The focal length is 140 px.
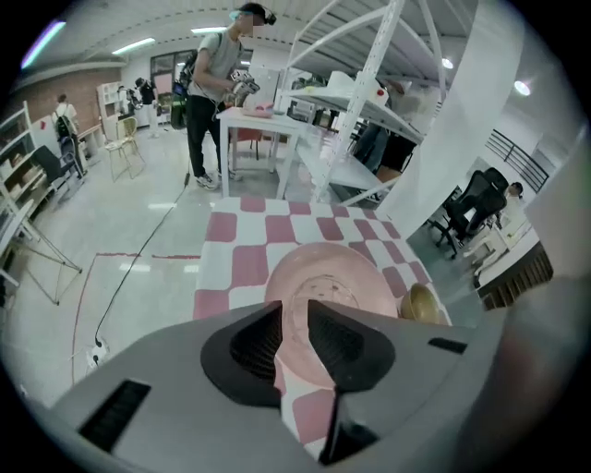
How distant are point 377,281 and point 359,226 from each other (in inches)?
7.64

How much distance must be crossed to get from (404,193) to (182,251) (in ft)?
4.799

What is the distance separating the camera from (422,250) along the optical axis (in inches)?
45.19

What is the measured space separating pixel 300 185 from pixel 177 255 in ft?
4.224

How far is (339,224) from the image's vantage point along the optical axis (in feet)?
1.275

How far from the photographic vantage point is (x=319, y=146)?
1.063 meters

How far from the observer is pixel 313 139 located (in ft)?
3.829

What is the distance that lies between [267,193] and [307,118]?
4.143m

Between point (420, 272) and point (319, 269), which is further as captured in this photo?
point (420, 272)

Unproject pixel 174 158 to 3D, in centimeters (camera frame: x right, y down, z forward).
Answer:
(-180.9, -116.9, 159.8)

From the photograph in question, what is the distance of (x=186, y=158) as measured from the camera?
5.387ft

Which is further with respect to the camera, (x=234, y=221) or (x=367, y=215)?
(x=367, y=215)

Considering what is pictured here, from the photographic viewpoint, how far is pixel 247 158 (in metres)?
1.960

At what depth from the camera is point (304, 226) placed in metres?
0.345

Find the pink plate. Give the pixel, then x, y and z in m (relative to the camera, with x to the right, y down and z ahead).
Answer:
(326, 274), at (0.066, 0.080, 0.266)

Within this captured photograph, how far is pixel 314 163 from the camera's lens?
2.559 feet

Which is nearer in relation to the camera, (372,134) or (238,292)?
(238,292)

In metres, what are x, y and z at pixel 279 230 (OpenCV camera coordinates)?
(-0.031, -0.009, 0.317)
